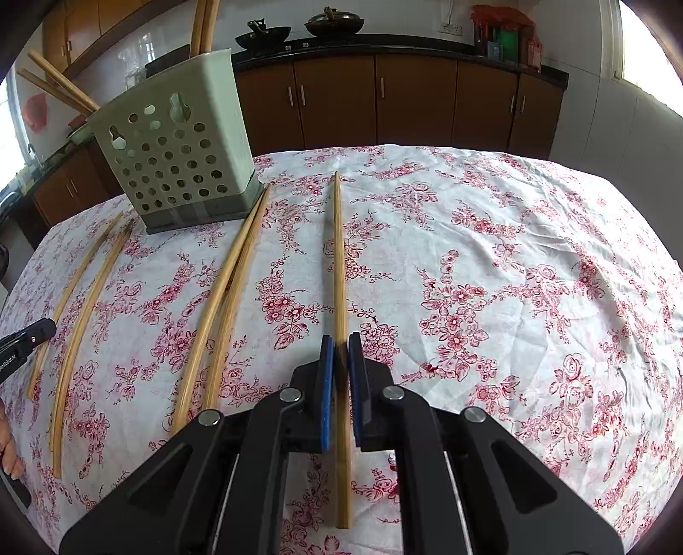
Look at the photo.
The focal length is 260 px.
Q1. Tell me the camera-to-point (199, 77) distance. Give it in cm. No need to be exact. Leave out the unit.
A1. 12

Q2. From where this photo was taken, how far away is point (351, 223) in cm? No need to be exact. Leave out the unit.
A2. 20

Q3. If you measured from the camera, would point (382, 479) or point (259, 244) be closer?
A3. point (382, 479)

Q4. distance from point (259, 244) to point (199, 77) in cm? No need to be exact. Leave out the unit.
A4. 13

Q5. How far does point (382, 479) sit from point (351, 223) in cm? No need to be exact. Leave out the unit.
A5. 17

